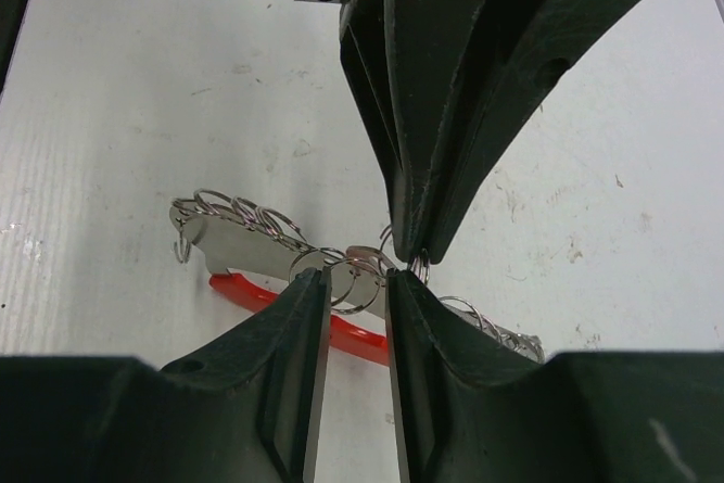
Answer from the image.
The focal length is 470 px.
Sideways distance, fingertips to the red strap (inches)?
left 0.1 inches
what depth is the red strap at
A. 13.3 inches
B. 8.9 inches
B.
